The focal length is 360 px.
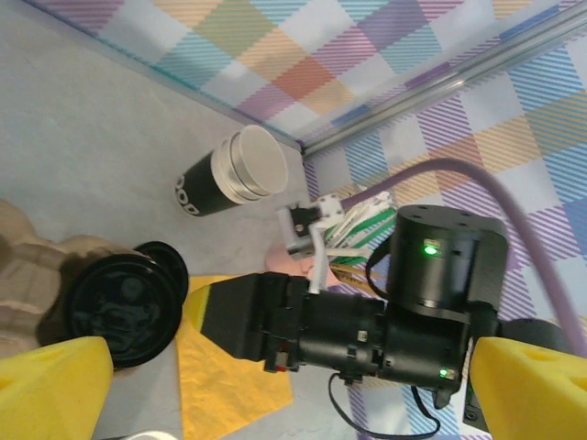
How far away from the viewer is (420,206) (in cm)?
25.2

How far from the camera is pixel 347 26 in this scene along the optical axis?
1.814 ft

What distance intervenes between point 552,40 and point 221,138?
1.953 feet

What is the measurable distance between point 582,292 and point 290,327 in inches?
22.62

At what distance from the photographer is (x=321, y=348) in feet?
0.809

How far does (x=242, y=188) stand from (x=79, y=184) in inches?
6.95

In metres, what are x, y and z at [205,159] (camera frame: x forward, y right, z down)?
(0.444, -0.101, -0.075)

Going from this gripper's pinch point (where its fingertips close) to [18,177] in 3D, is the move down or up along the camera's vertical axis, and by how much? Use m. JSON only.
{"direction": "up", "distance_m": 0.077}

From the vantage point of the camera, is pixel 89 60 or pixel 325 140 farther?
pixel 325 140

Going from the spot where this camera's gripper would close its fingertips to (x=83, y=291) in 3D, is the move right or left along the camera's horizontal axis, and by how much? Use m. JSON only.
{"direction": "left", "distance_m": 0.156}

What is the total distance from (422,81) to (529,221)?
33.7 cm

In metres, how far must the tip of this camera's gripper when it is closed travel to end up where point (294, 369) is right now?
0.165

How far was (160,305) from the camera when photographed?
31.1 centimetres

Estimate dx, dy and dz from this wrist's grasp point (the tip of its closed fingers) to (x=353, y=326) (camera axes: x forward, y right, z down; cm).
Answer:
(15.3, 4.4, 3.7)

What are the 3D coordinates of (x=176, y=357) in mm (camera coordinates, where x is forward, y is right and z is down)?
(419, -131, 160)

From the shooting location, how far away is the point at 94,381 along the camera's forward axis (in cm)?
8.6

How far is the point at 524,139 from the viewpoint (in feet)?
2.100

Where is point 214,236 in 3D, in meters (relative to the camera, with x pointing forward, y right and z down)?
(0.528, -0.108, 0.023)

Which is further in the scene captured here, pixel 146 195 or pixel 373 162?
pixel 373 162

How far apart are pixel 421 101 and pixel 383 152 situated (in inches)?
5.04

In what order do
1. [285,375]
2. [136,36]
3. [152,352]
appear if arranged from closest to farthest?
[152,352]
[136,36]
[285,375]

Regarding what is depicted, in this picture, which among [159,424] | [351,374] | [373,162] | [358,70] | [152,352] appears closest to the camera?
[351,374]

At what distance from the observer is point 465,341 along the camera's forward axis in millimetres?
230

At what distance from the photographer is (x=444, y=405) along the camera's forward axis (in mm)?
245

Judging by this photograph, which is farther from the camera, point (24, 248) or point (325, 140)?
point (325, 140)

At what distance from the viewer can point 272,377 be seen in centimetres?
53.2

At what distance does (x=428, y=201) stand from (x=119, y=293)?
61.5 cm
